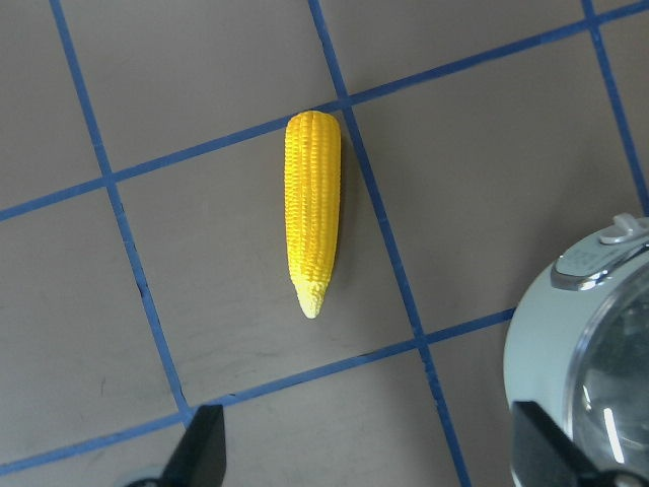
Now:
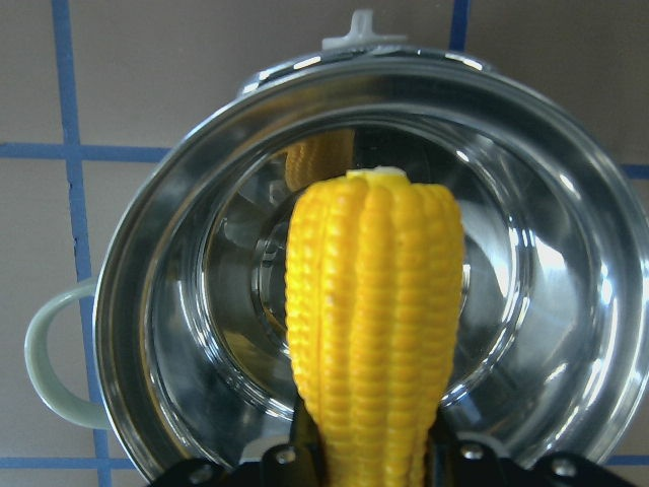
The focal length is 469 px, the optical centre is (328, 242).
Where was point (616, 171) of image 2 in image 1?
out of view
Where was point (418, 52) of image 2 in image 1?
out of view
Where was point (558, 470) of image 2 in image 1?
on the gripper
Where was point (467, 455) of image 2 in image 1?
on the gripper
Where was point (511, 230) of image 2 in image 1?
out of view
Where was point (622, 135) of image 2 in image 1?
out of view
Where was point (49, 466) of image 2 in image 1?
out of view
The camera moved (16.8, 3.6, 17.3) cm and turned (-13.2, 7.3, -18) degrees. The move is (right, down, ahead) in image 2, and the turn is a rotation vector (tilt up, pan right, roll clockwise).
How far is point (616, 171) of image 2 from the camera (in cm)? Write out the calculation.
Same point in image 1: out of view, so can't triangulate
Estimated depth ~ 17.6 cm
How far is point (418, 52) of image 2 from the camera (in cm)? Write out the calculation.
Same point in image 1: out of view, so can't triangulate
Estimated depth ~ 16.3 cm
